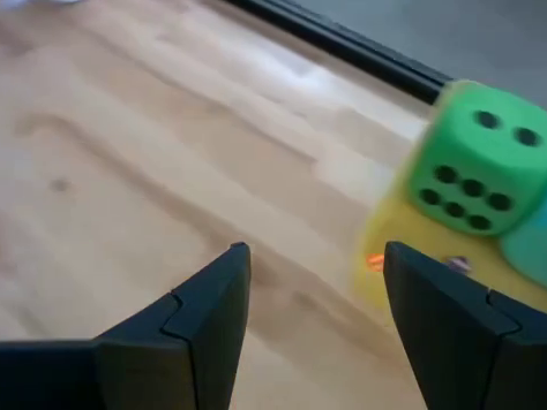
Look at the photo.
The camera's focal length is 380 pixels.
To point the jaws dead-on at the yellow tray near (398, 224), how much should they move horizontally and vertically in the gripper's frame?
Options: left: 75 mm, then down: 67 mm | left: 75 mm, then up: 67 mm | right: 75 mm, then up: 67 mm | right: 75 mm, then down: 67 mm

right: 75 mm, then down: 67 mm

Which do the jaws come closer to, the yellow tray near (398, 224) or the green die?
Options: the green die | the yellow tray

the green die

